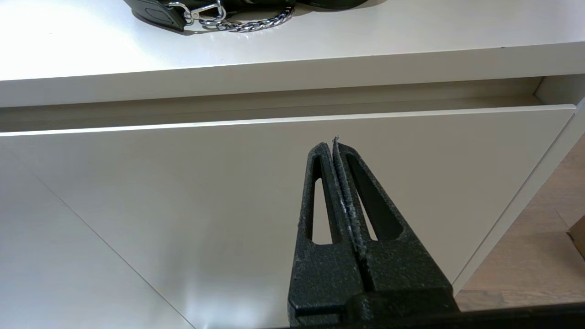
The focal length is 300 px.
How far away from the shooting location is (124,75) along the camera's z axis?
213 millimetres

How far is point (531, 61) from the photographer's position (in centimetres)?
20.7

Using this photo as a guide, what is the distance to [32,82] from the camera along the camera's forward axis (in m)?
0.21

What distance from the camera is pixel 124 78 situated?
0.21m
